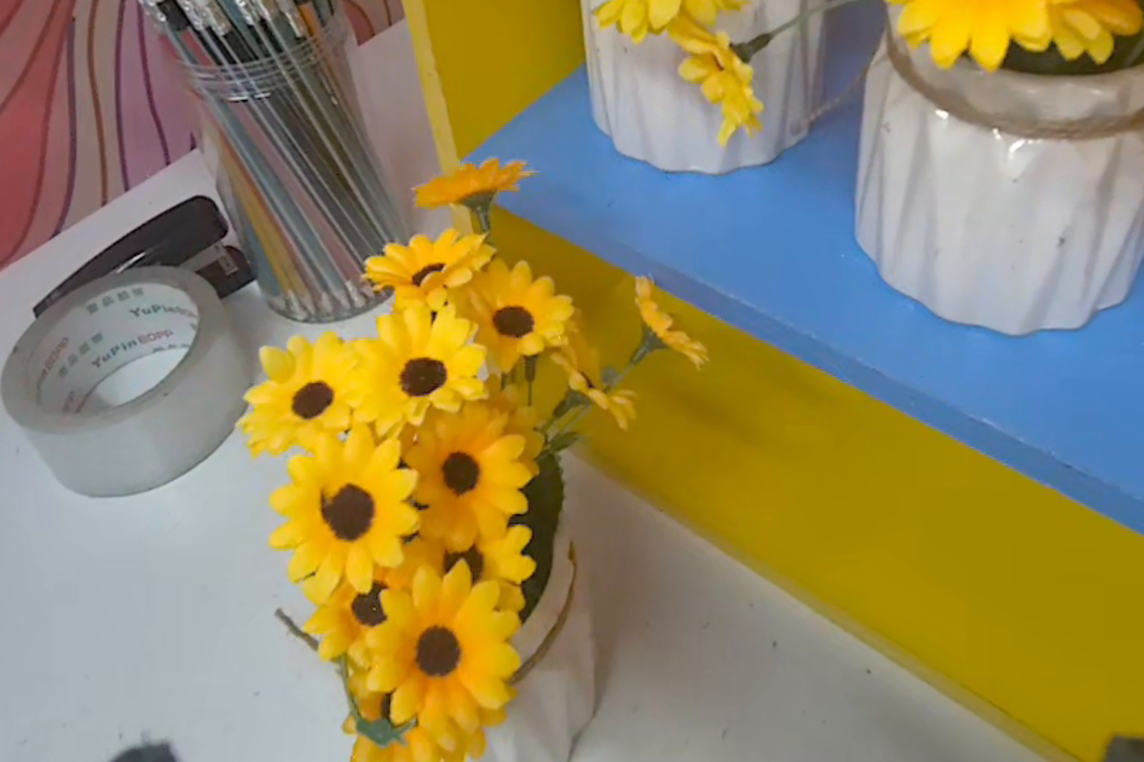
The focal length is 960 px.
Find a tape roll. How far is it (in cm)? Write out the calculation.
Pixel: (137, 319)
Edges: (68, 295), (195, 465)
Size in pixels = sqrt((195 - 68)^2 + (465 - 295)^2) = 212 px
Physical size ≈ 10.8 cm
Distance from the camera = focal length * physical size / size in pixels = 960 * 10.8 / 212 = 48.9 cm
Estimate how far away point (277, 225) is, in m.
0.481
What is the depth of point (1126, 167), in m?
0.251
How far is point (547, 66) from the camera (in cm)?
39.2
